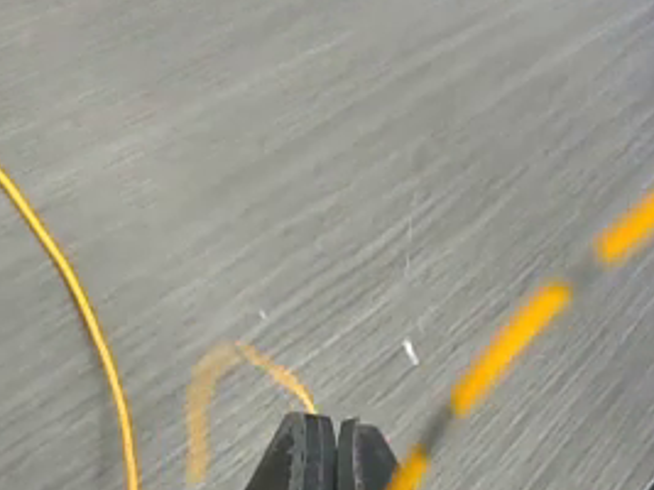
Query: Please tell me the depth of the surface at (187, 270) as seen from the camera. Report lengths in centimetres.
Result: roughly 28.4 cm
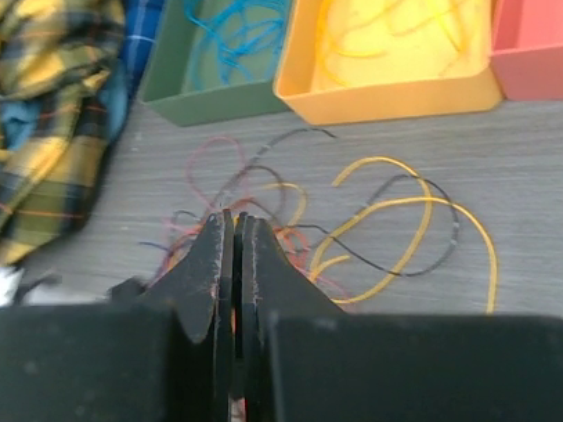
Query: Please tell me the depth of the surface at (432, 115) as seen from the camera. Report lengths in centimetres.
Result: roughly 45.1 cm
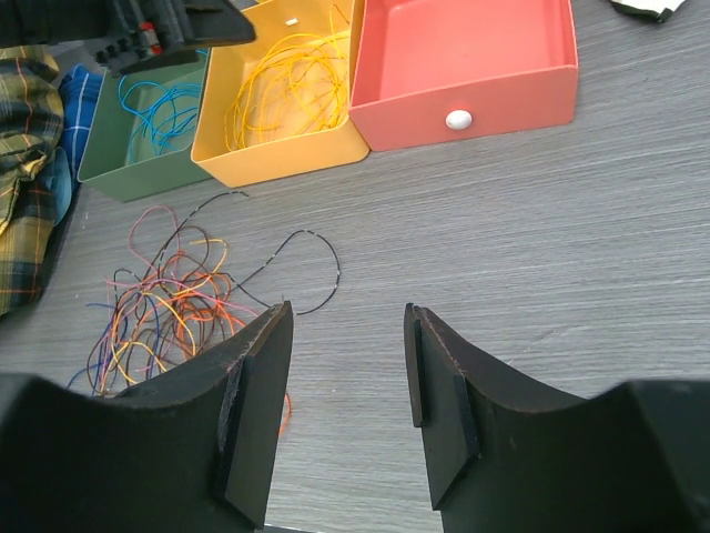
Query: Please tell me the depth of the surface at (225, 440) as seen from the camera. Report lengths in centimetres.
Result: roughly 7.8 cm
